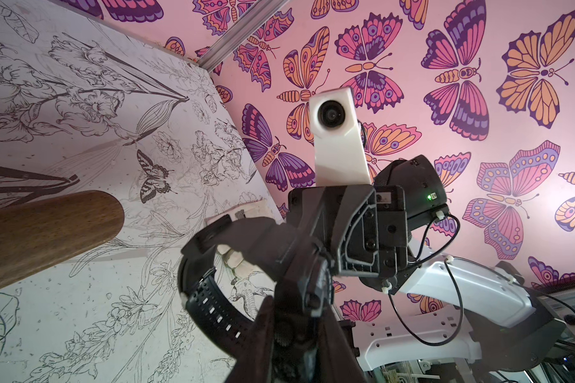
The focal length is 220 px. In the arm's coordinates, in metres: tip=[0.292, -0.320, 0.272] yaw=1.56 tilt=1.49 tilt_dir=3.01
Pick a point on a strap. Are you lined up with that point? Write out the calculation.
Strap: pixel (213, 298)
Where the gripper would land if lowered vertically: (208, 343)
Gap right in the picture: about -0.008 m (measured parallel to the ground, though from here the point appears right of the landing spot)
Gap up in the picture: about 0.018 m
Picture right, in the arm's axes = (cos(yaw), sin(yaw)) = (cos(1.56), sin(1.56)) = (0.011, 1.000)
Picture up, in the arm's axes = (-sin(yaw), cos(yaw)) = (-1.000, 0.011)
Move = gap right * picture right + gap up * picture up = -0.008 * (0.011, 1.000) + 0.018 * (-1.000, 0.011) = (-0.018, -0.008) m
New position = tip + move = (0.292, -0.320) + (-0.018, -0.008) = (0.274, -0.328) m
Length of the move = sqrt((-0.018)^2 + (-0.008)^2) = 0.01970 m
Lined up (within 0.02 m)? 0.01970 < 0.02, so yes
